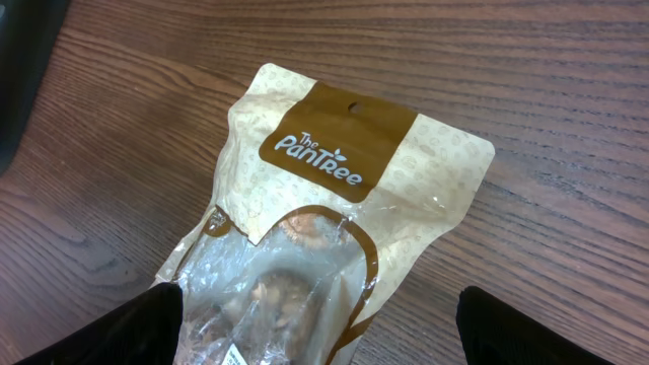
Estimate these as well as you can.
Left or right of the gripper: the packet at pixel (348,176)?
right
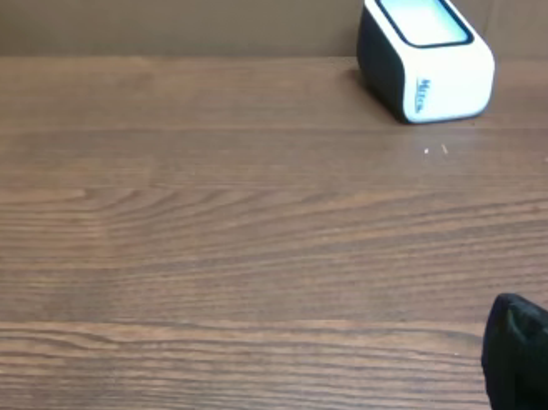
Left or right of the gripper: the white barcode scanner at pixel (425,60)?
right
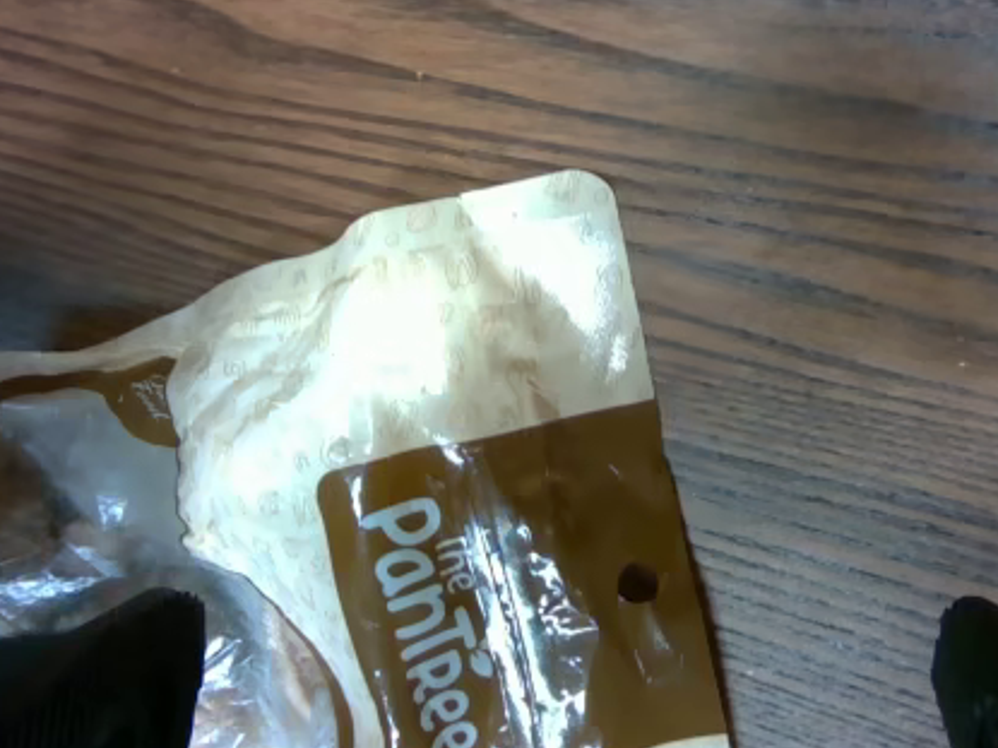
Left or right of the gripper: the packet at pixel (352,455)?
left
